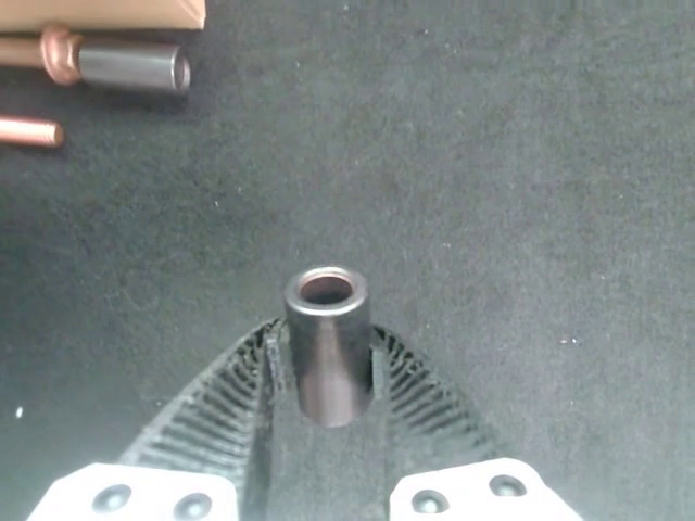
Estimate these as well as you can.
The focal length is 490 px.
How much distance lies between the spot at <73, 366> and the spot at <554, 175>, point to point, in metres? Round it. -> About 0.20m.
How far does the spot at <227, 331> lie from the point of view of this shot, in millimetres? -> Depth: 197mm.
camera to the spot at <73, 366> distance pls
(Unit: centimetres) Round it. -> I'd estimate 20cm.
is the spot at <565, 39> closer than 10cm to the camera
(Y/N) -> N.
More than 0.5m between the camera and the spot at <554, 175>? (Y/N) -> N.
